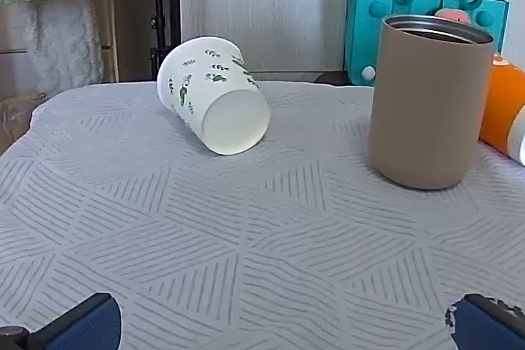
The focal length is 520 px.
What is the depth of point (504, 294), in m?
0.243
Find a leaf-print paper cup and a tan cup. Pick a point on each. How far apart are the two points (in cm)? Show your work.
Leaf-print paper cup: pixel (207, 86), depth ≈ 34.6 cm
Tan cup: pixel (434, 64), depth ≈ 28.9 cm
Gap across the image ≈ 13.8 cm
Depth gap = 34.6 - 28.9 = 5.7 cm
Straight-line distance = √(gap across the image² + depth gap²) = √(13.8² + 5.7²) = 14.9 cm
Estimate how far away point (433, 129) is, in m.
0.309
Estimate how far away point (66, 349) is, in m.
0.105
